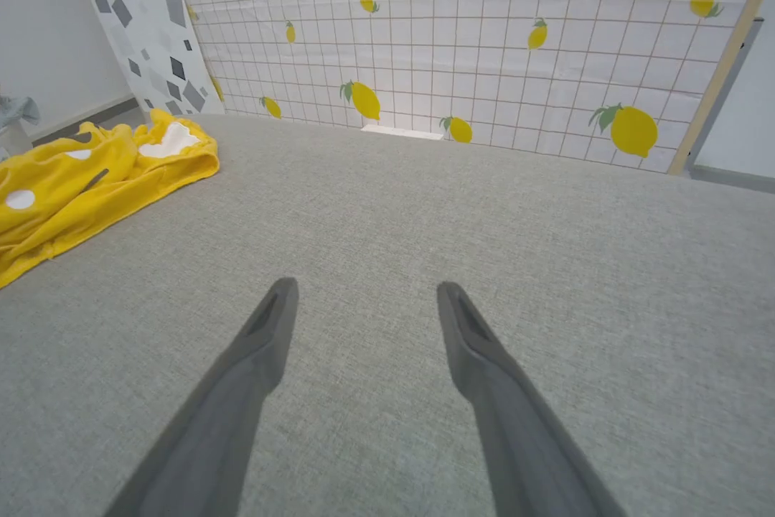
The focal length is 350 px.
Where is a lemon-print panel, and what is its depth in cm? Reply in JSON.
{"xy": [541, 65], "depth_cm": 65.4}
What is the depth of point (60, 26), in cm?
141.1
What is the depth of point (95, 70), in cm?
158.1
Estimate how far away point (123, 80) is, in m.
1.687
